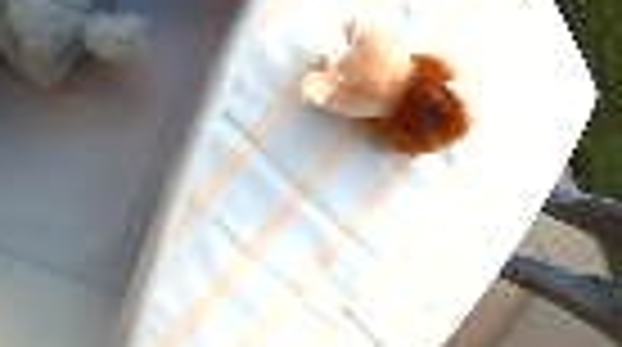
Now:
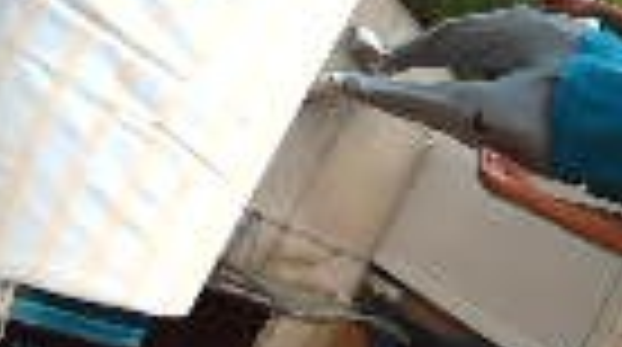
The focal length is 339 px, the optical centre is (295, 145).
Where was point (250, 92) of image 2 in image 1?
[443, 279]
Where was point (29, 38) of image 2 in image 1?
[220, 201]
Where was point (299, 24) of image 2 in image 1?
[505, 205]
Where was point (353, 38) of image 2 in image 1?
hidden
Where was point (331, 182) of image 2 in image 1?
hidden
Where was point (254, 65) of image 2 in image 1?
[454, 251]
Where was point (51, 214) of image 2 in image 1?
out of view
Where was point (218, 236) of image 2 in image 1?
out of view
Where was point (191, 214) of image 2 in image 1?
out of view
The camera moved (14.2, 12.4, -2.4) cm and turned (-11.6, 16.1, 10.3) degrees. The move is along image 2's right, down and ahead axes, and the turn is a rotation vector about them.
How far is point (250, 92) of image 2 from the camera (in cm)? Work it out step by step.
Match in image 1: (443, 279)
Lens distortion: too large to triangulate
Depth by eye ≈ 44.7 cm
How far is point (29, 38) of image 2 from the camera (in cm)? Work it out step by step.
Match in image 1: (220, 201)
Lens distortion: too large to triangulate
Depth by eye ≈ 29.1 cm
